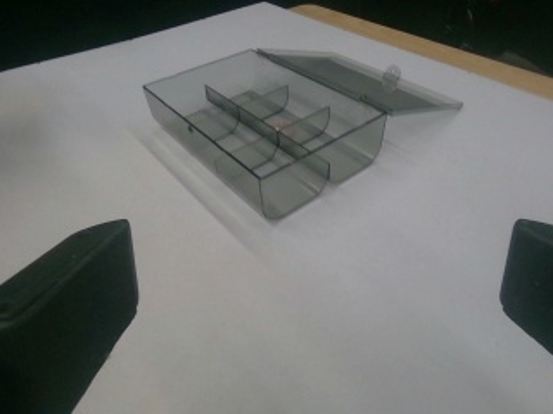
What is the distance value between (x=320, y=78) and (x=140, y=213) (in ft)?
0.641

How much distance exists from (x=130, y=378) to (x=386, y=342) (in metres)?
0.135

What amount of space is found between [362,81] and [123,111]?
262 millimetres

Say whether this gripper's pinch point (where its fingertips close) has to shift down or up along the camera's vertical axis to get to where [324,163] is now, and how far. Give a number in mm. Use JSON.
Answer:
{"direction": "up", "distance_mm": 38}

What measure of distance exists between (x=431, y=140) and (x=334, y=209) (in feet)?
0.421

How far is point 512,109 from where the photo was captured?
1.199 feet

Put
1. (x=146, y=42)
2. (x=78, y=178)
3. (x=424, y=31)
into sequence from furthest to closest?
(x=424, y=31) > (x=146, y=42) > (x=78, y=178)

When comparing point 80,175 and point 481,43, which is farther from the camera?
point 481,43

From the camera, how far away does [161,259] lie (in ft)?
0.818

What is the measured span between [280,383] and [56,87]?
1.461 ft

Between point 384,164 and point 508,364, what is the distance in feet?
0.564

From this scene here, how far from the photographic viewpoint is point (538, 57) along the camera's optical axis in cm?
167.9

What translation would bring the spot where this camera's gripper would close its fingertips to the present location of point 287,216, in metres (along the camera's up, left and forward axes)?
(0.000, 0.001, 0.162)

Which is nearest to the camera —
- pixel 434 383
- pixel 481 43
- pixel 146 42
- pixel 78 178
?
pixel 434 383

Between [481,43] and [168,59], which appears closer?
[168,59]

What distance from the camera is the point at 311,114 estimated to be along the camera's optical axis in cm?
32.9

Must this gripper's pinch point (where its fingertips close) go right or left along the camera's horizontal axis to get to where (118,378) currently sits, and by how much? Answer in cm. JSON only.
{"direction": "left", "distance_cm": 9.1}

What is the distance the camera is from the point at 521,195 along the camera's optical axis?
0.279m

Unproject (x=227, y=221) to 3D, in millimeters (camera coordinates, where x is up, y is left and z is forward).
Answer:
(-11, 36, 273)

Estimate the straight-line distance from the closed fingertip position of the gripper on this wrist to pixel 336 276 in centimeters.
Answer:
13.0

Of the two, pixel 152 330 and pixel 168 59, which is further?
pixel 168 59

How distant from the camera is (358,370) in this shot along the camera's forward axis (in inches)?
7.51

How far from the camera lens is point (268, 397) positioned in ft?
0.599

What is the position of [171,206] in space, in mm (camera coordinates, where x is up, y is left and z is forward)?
(1, 80, 288)

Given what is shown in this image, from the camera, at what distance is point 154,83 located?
0.344 meters

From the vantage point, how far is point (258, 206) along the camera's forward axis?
266 mm

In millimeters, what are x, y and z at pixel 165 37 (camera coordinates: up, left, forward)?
(258, 169, 566)
